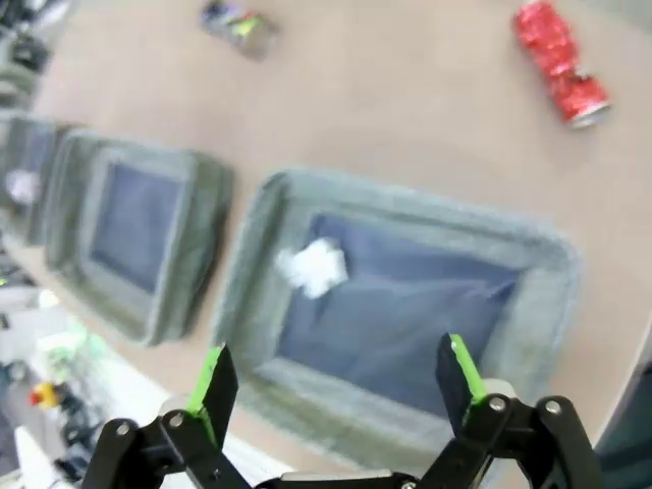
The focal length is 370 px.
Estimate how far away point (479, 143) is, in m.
0.322
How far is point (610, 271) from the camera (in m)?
0.274
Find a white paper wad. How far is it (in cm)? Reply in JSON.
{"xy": [315, 267], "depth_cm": 34.3}
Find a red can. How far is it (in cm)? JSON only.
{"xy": [559, 62], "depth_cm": 25.3}
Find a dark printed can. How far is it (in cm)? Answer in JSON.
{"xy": [238, 24], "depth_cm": 36.9}
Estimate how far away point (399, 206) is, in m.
0.286
